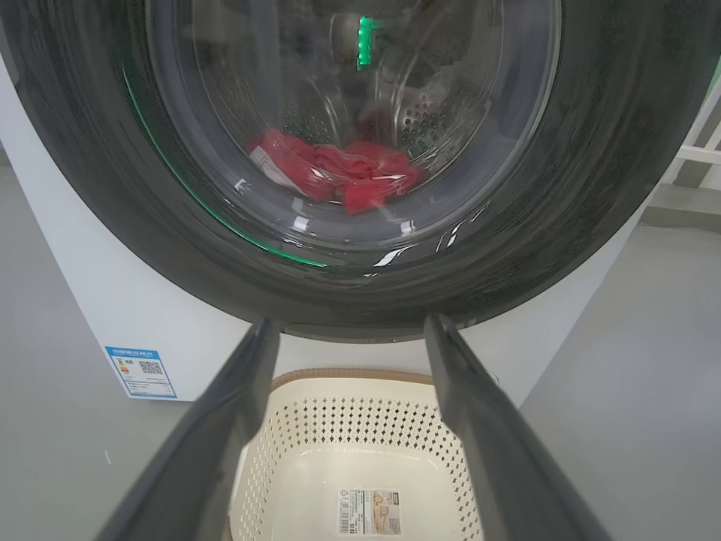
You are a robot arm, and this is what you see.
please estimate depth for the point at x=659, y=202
1303 millimetres
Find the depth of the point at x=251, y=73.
331 millimetres
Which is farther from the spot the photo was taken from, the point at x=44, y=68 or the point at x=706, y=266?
The point at x=706, y=266
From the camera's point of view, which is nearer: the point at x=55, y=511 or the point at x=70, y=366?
The point at x=55, y=511
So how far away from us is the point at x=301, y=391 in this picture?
478 millimetres
